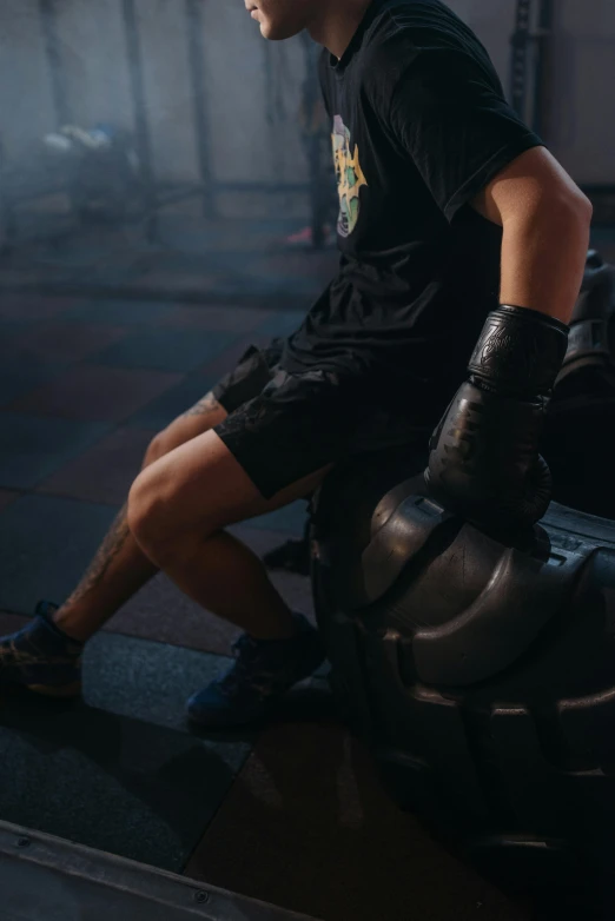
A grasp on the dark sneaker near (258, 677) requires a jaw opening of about 0.10 m.
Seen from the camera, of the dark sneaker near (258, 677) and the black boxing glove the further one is the dark sneaker.
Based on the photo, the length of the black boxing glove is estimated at 0.25 m.
